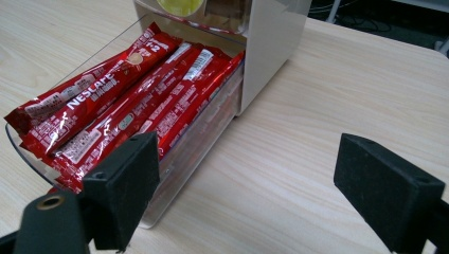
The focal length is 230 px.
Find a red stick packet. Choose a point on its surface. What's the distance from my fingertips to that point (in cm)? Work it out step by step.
Where the fingertips would meet: at (242, 140), depth ≈ 11.2 cm
Red stick packet: at (50, 134), depth ≈ 15.7 cm
Ahead = object depth - fingertip depth = 15.7 - 11.2 = 4.5 cm
Right of the fingertips ≈ -12.8 cm
Down from the fingertips ≈ -0.1 cm
Distance = sqrt(ahead^2 + right^2 + down^2) = sqrt(4.5^2 + (-12.8)^2 + (-0.1)^2) = 13.6 cm
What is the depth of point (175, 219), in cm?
18.7
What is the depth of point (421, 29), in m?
1.71
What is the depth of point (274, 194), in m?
0.20
